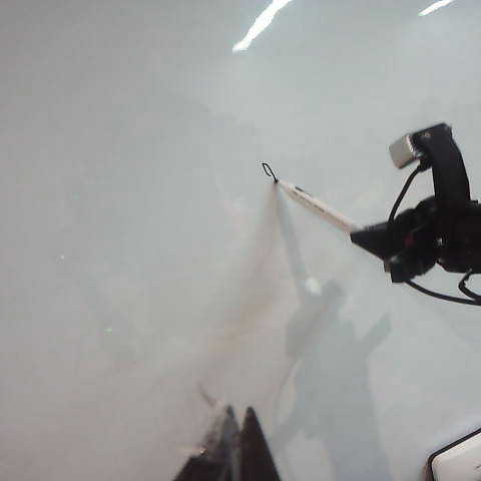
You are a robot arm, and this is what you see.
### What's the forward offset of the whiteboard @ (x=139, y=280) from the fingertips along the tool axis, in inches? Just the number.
14

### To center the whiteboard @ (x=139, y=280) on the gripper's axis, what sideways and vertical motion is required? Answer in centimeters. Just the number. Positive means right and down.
(-15, 20)

